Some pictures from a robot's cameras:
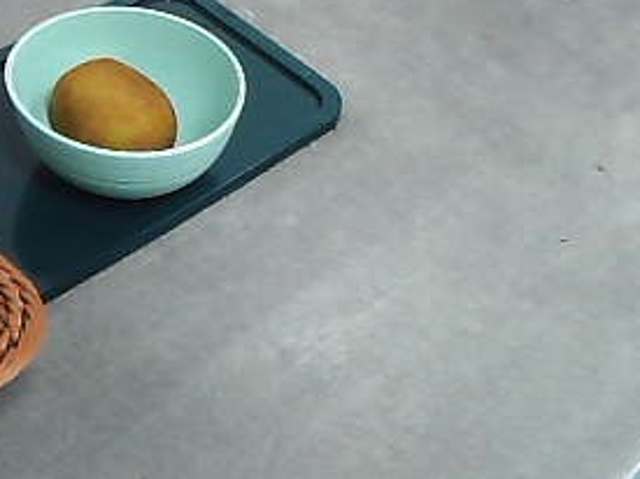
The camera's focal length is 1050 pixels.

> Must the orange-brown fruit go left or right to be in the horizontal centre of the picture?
right
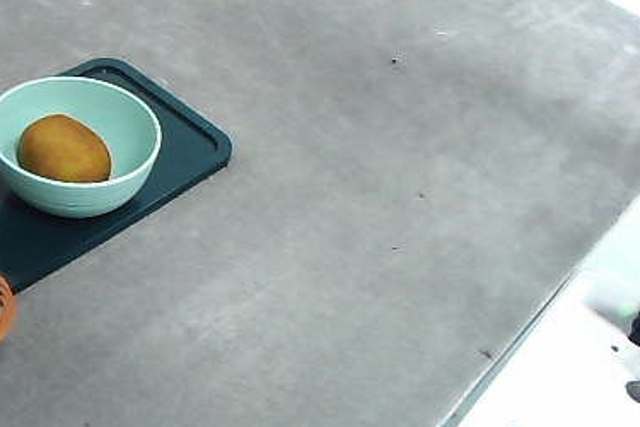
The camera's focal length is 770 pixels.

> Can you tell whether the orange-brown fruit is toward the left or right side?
left
